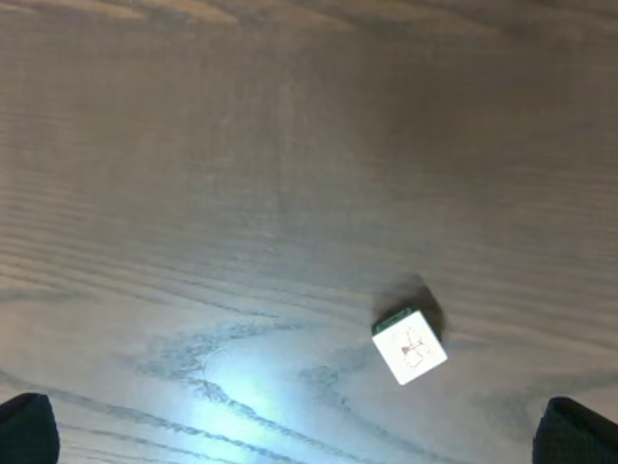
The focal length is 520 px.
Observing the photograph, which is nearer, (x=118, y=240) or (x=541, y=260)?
(x=541, y=260)

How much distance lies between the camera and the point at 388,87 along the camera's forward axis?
319 mm

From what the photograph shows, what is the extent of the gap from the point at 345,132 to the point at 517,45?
0.11m

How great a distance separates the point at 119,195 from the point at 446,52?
0.725ft

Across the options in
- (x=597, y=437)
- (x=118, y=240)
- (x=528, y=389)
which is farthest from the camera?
(x=118, y=240)

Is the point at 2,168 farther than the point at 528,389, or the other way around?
the point at 2,168

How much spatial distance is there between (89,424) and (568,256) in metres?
0.31

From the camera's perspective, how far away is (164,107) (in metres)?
0.33

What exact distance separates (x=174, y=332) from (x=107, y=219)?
85 millimetres

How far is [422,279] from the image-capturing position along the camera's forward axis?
0.32m

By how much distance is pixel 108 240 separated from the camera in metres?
0.33

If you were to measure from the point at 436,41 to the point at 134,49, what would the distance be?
0.19m

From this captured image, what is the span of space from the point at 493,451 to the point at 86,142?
31.6cm

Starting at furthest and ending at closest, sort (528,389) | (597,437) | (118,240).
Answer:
(118,240) > (528,389) > (597,437)

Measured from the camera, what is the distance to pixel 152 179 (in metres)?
0.33

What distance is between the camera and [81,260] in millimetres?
333

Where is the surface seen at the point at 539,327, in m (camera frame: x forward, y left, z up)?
(0.309, -0.134, -0.056)

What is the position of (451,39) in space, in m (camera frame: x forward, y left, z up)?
(0.316, -0.085, 0.115)

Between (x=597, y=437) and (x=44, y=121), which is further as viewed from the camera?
(x=44, y=121)

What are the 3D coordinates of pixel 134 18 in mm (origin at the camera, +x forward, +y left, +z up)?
(334, 113, 138)

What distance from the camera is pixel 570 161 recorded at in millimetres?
309

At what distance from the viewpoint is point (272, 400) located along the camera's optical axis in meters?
0.32

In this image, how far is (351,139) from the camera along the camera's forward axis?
0.32m
